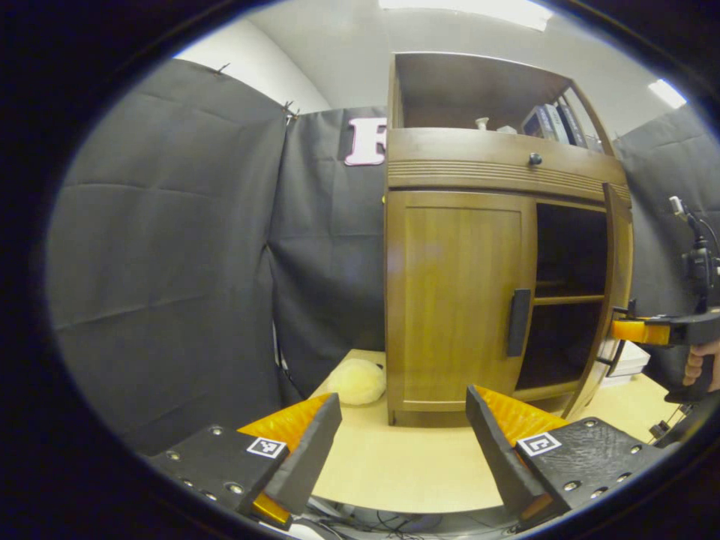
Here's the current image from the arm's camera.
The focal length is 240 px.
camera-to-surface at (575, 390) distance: 35.2 centimeters.
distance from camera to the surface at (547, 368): 49.3 centimeters.
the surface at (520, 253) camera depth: 38.2 centimeters.
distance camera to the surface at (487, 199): 39.0 centimeters.
